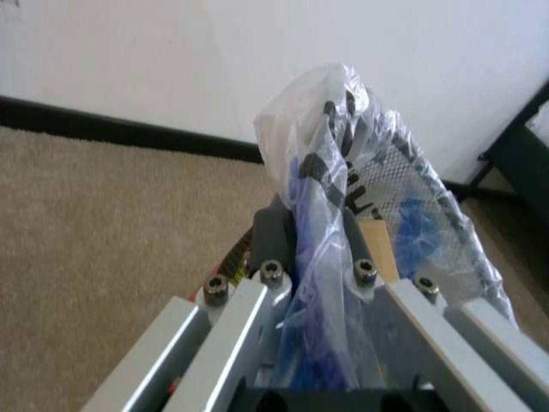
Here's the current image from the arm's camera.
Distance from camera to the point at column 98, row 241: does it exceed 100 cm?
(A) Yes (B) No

B

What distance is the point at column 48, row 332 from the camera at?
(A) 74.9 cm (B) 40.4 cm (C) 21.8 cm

B

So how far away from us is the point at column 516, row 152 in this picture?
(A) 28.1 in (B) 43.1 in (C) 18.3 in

B

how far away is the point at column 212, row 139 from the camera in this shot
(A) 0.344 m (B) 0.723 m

B

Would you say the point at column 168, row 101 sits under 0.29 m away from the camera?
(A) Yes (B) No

B

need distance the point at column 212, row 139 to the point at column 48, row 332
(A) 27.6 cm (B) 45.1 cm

B

